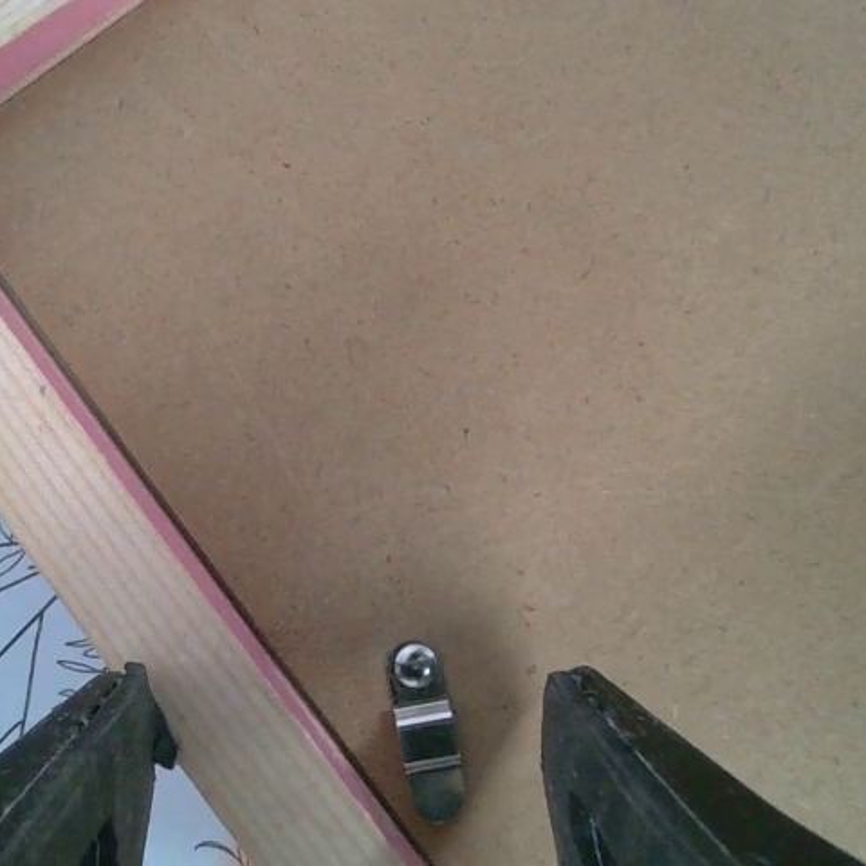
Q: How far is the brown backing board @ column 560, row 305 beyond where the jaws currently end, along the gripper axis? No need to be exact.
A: 4 centimetres
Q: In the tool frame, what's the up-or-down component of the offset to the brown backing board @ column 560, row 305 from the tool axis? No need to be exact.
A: 4 centimetres up
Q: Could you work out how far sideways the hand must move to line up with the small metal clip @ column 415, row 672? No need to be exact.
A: 1 centimetre right
